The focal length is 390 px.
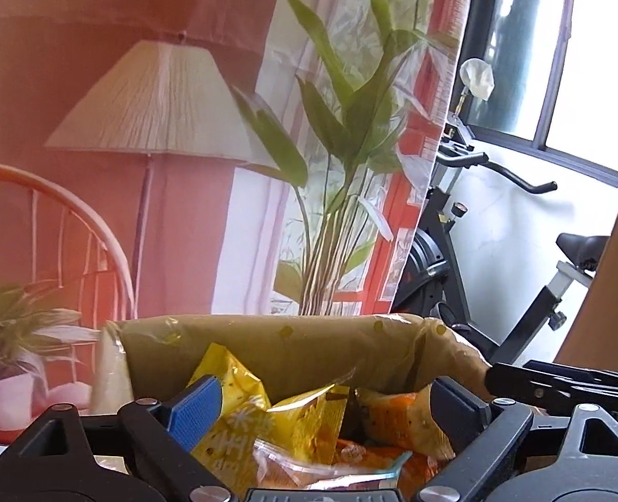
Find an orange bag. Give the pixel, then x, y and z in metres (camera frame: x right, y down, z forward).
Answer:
(398,421), at (0.069, 0.131, 0.275)

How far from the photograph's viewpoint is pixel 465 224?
5.371 ft

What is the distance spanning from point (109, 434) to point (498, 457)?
91 mm

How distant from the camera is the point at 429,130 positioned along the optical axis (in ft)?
2.145

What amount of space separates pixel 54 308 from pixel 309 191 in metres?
0.369

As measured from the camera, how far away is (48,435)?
72 millimetres

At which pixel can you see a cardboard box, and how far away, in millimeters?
(279, 348), 301 millimeters

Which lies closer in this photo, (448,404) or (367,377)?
(448,404)

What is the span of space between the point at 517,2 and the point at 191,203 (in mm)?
2161

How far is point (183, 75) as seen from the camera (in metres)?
0.377

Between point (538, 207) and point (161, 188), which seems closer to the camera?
point (161, 188)

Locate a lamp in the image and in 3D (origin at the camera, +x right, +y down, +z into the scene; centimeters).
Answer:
[149, 110], at (-16.8, -15.1, 37.1)

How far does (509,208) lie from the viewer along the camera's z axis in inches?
56.39

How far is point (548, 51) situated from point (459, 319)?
4.535 feet

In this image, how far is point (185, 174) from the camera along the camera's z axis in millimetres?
427

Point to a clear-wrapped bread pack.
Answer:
(331, 467)

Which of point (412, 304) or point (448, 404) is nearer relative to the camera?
point (448, 404)

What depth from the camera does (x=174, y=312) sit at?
48.8 cm

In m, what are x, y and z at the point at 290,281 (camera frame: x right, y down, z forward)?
(-0.029, 0.045, 0.587)

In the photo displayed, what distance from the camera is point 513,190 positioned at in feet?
4.627

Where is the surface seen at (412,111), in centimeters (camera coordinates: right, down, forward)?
(16.8, -23.5, 60.7)
